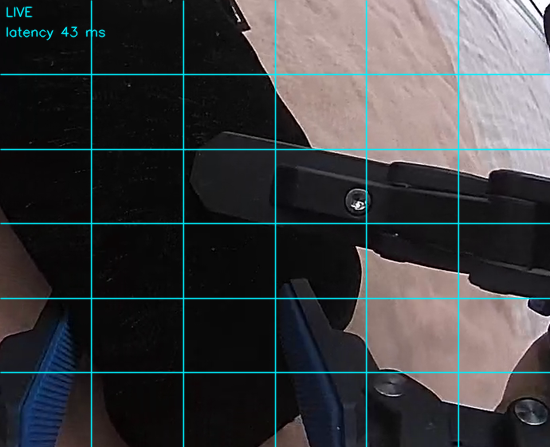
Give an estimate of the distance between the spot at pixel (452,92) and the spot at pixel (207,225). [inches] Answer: 13.2
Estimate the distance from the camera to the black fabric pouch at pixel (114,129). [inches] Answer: 4.5
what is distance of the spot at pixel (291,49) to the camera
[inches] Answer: 9.4
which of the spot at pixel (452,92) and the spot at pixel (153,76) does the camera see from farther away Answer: spot at pixel (452,92)
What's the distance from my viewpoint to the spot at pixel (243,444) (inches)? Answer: 4.9
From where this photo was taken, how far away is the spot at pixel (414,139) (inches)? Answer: 12.2
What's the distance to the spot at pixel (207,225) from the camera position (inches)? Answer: 4.8
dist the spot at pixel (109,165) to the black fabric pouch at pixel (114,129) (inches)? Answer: 0.4
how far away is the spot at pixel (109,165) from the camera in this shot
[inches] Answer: 4.4
